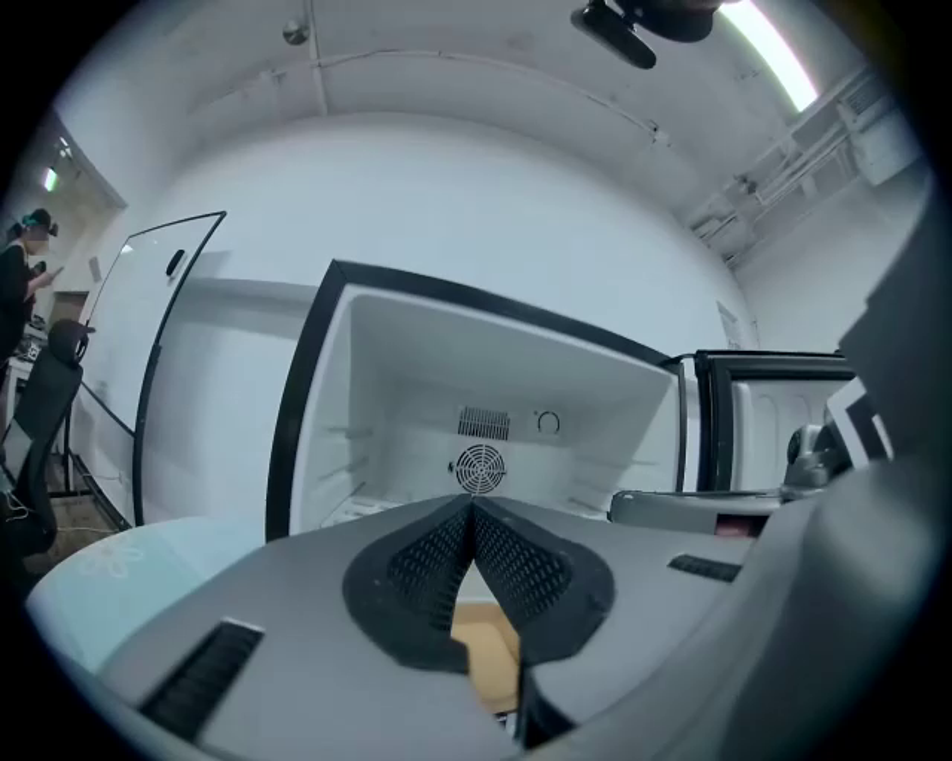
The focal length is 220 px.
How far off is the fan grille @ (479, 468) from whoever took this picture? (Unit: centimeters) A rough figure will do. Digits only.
35
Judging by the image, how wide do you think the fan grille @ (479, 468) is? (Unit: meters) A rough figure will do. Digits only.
0.08
